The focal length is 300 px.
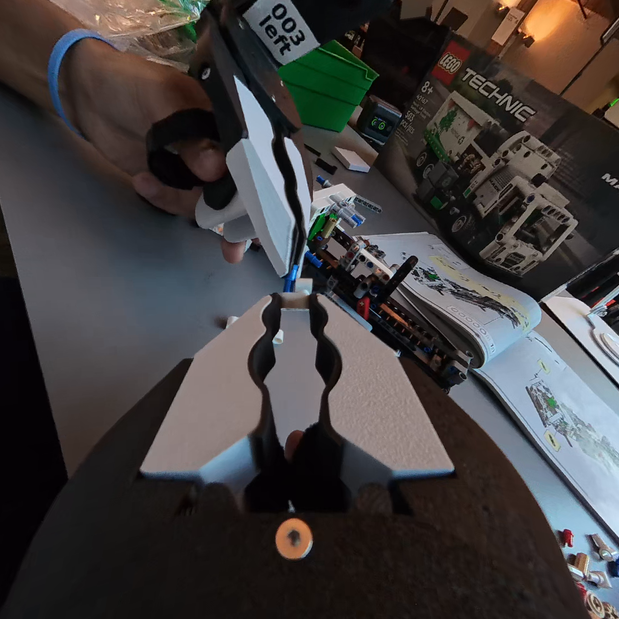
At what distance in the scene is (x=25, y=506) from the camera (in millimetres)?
192

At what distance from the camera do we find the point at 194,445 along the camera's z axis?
0.07 m

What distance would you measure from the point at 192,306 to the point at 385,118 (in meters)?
0.66

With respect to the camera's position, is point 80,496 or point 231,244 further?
point 231,244

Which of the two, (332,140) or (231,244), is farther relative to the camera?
(332,140)

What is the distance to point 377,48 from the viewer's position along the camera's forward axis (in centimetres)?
153.2

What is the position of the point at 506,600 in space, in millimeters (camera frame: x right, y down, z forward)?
(28, 41, 41)

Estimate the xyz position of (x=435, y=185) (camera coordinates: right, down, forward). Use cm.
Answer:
(19.3, -18.9, 49.3)

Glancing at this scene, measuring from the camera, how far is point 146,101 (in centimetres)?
18.7

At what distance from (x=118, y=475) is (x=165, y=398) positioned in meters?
0.02

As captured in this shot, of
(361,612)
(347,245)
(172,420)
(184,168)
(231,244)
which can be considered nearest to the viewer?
(361,612)

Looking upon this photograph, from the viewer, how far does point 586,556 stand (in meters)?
0.20

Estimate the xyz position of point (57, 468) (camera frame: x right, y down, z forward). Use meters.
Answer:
(-0.192, 0.121, 0.216)

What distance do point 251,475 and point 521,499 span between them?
56mm

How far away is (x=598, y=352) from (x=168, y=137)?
589 millimetres

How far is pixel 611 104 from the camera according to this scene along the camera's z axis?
17.684 feet

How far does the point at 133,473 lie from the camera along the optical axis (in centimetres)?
6.0

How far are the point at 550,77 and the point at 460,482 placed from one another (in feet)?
24.40

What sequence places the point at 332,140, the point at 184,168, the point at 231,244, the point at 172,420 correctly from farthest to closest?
the point at 332,140 > the point at 231,244 > the point at 184,168 > the point at 172,420

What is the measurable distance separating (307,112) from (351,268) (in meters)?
0.39

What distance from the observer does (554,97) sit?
0.38m

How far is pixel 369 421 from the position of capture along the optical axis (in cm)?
7.3

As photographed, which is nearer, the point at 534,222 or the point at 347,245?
the point at 347,245
